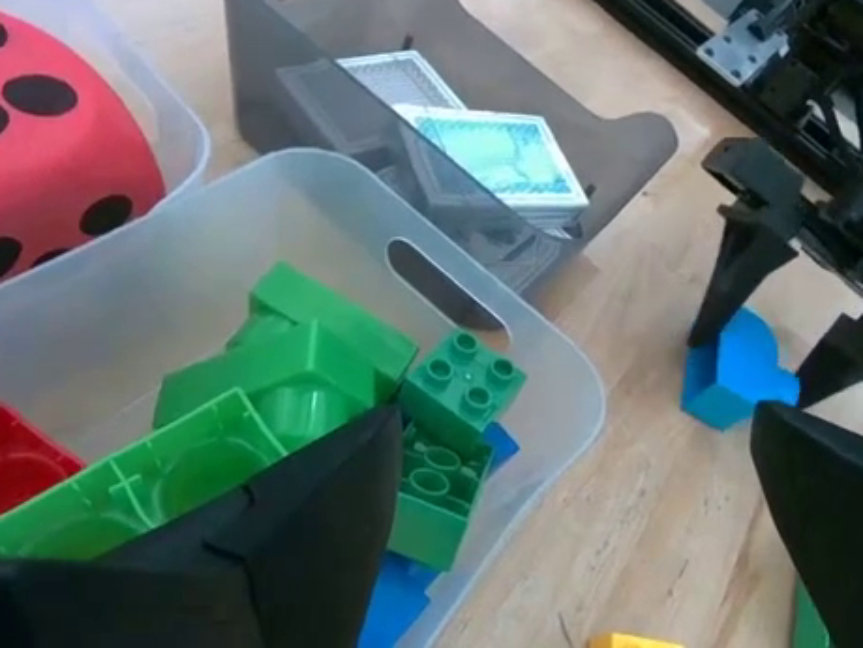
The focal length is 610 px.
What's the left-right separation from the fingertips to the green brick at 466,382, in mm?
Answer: left 28 millimeters
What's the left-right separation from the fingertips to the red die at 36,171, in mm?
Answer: left 142 millimeters
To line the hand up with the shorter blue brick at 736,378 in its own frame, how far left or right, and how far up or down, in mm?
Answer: right 99 millimeters, then down 79 millimeters
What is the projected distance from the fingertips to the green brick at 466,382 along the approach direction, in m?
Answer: about 0.090 meters
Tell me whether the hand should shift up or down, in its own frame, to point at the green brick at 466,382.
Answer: down
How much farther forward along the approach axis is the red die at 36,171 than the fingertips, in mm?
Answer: about 71 millimeters
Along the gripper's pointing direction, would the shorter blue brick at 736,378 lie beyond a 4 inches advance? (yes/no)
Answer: yes
